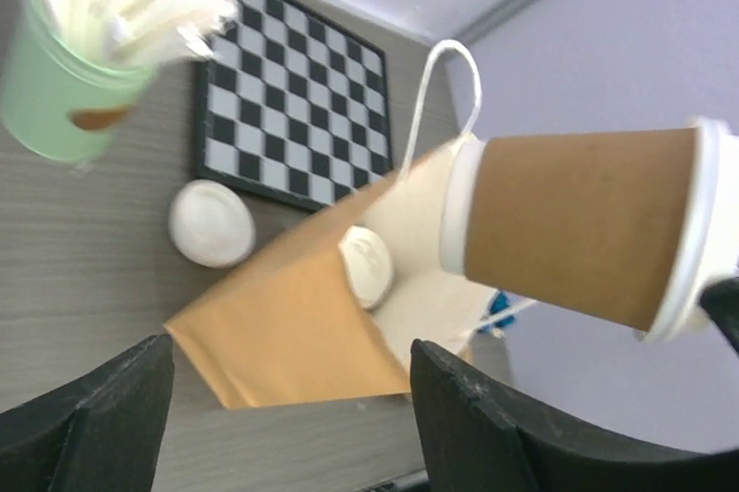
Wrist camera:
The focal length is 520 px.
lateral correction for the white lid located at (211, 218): left
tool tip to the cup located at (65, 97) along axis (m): 0.30
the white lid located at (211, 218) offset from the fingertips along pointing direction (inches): 13
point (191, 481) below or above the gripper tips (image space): below
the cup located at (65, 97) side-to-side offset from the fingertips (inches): 7 left
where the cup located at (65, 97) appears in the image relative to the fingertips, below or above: above
